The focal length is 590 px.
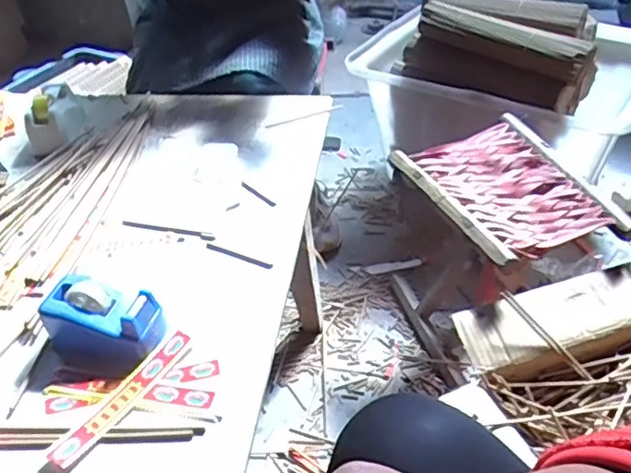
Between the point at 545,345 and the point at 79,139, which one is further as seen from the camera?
the point at 79,139

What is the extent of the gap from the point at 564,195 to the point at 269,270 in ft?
1.625

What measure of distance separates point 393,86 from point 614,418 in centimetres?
76.1

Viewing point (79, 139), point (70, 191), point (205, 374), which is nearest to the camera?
point (205, 374)

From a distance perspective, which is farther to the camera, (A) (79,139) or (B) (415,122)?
(B) (415,122)

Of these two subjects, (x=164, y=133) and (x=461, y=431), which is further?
(x=164, y=133)

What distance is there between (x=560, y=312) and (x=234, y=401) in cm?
52.1

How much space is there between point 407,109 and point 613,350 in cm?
64.9

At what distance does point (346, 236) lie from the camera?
1303mm

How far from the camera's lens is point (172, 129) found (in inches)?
33.21

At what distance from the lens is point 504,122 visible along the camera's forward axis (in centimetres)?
101.1

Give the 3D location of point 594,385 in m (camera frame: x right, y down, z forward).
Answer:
(0.353, 0.189, 0.753)

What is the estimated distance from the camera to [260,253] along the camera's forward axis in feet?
2.049

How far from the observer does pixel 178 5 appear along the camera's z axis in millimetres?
1164

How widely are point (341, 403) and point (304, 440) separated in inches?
3.44

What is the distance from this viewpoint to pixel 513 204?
0.873 metres

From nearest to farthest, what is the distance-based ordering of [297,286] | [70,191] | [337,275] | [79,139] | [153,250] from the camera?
[153,250], [70,191], [79,139], [297,286], [337,275]

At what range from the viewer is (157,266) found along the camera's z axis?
62.0 cm

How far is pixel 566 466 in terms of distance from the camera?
0.257 meters

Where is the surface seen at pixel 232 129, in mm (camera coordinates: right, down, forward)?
(-117, -151, 839)

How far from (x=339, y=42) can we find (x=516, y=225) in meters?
1.462

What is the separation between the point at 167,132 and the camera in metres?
0.838

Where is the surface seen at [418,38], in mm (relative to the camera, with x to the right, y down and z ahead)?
(211, -404, 1211)
